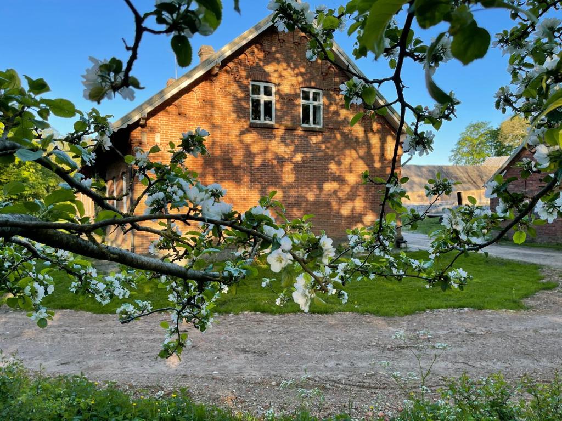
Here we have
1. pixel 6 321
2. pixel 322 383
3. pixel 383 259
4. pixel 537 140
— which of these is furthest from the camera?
pixel 6 321

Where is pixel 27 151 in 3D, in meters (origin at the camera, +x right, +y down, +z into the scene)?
(-0.72, -0.17, 1.07)

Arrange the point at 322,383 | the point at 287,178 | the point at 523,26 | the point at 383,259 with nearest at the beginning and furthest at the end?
the point at 523,26 → the point at 383,259 → the point at 322,383 → the point at 287,178

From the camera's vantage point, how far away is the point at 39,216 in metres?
1.39

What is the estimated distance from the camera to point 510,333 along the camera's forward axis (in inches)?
246

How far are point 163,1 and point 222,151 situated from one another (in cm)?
1125

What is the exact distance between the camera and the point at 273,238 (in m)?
1.14

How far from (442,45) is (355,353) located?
4.76m

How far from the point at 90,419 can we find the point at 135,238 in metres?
7.92

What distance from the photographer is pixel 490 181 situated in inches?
95.4

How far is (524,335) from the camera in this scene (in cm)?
615

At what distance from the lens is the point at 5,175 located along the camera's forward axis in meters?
19.8

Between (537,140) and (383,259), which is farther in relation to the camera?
(383,259)

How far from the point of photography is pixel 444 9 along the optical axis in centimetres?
49

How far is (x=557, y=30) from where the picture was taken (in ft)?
6.73

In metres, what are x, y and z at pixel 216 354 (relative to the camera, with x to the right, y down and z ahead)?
(-0.94, 2.09, 5.46)

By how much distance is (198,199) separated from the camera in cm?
126

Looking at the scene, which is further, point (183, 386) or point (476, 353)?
point (476, 353)

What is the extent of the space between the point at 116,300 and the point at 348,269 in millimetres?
7013

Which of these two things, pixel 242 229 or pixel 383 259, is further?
pixel 383 259

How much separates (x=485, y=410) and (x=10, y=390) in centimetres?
438

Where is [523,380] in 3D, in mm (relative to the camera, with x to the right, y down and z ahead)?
(2780, 1945, 4309)

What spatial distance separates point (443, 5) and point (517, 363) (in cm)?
595
